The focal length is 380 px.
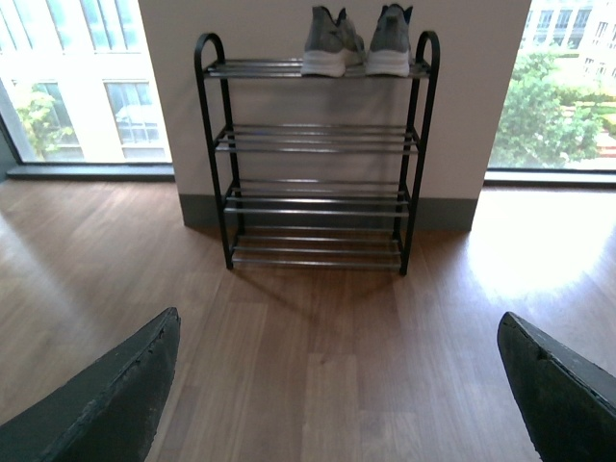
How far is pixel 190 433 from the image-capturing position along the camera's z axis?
63.4 centimetres

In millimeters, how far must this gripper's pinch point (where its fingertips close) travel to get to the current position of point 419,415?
650

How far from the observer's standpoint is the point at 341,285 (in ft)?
3.08

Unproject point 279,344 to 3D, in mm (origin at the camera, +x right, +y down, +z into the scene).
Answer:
(-59, 223, 786)

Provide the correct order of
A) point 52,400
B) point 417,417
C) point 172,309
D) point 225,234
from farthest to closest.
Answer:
point 225,234
point 417,417
point 172,309
point 52,400

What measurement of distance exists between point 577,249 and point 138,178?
4.909 feet

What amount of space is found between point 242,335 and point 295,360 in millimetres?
130

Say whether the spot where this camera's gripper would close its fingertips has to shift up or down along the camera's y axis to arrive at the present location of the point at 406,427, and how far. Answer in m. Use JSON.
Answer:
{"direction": "down", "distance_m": 0.299}

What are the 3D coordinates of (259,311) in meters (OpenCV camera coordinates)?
(-0.110, 0.171, 0.864)

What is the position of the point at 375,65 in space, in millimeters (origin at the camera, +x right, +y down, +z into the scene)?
(124, -311, 699)

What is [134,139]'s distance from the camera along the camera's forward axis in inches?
60.49

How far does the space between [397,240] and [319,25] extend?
2.007 feet

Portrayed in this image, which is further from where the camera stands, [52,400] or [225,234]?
[225,234]

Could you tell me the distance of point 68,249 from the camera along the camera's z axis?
42.61 inches

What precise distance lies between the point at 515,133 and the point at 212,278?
45.00 inches

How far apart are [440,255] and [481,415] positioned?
472 millimetres

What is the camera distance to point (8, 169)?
1.53 metres

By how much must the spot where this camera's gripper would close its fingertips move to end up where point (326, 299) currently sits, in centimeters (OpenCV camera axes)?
(3.5, 12.7, 79.5)

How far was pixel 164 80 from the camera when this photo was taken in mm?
996

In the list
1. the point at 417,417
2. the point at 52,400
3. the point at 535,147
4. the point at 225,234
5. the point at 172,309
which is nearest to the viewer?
the point at 52,400

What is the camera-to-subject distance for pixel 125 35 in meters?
1.33

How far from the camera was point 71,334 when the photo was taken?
32.08 inches

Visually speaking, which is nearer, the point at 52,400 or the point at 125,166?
the point at 52,400

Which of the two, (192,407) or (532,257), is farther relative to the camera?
(532,257)

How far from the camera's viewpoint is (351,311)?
33.89 inches

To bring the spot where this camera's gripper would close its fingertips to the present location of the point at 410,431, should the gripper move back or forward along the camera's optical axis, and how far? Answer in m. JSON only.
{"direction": "forward", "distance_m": 0.530}

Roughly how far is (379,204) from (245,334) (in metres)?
0.58
